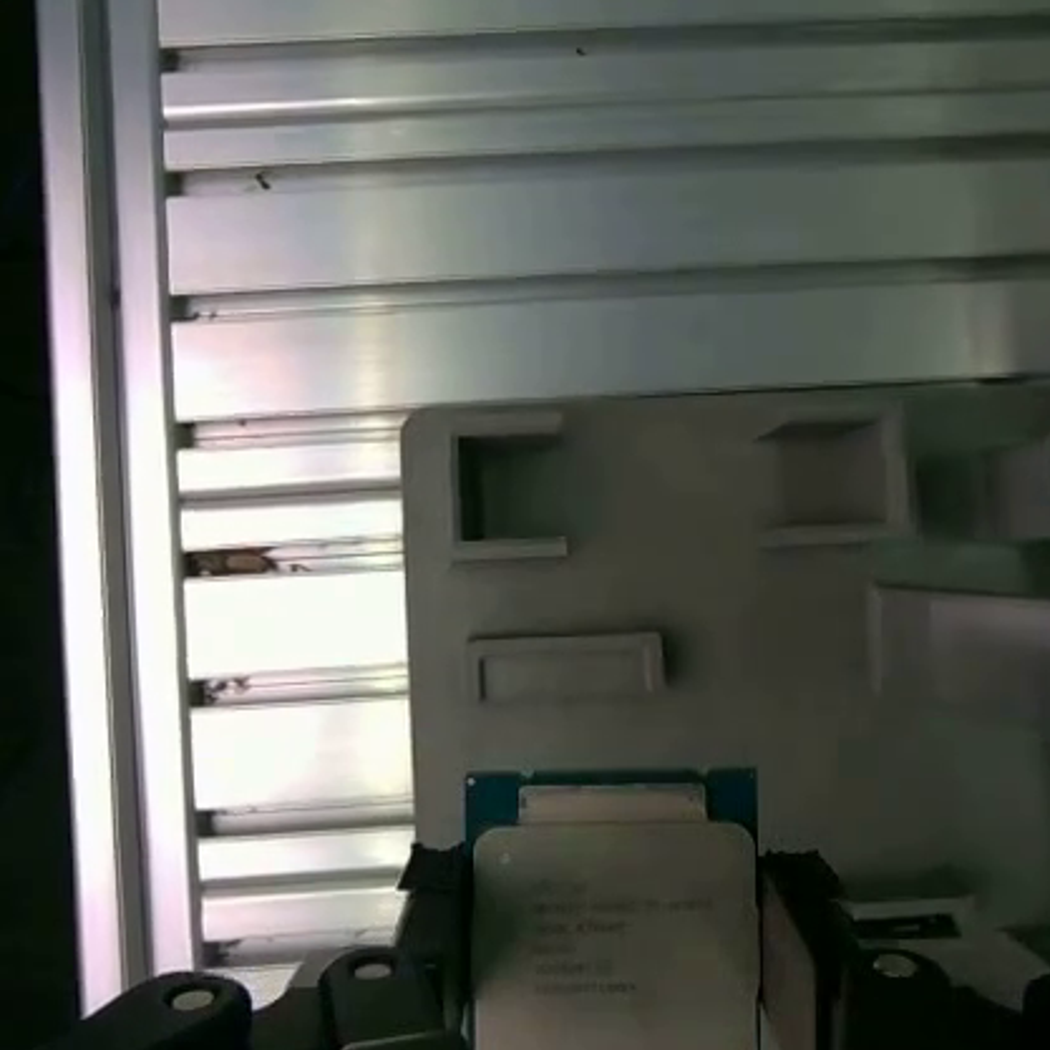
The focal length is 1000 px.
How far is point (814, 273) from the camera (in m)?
0.317
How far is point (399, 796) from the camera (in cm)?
30.5
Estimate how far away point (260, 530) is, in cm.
30.8
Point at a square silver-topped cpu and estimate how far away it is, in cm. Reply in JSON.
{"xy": [615, 930], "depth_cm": 14.1}
